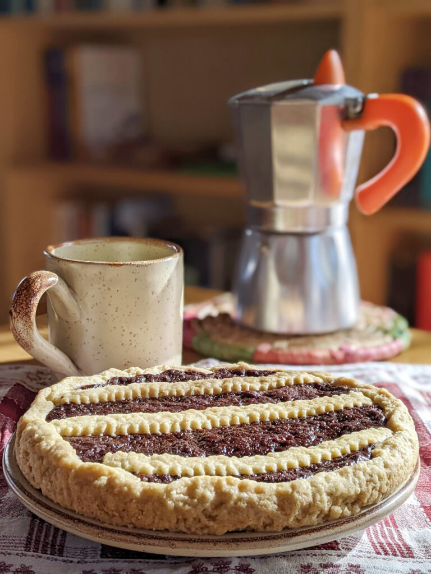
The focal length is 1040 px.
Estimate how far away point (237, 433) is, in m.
0.56
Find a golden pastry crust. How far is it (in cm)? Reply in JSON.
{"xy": [219, 472], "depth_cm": 52.3}
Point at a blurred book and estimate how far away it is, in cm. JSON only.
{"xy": [94, 100], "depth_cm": 169.1}
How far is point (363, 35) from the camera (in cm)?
122.5
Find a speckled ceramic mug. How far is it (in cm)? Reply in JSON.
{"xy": [103, 306], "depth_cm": 66.1}
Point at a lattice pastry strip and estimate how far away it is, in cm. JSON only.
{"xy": [203, 417], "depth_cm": 57.1}
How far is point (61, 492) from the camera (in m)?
0.52
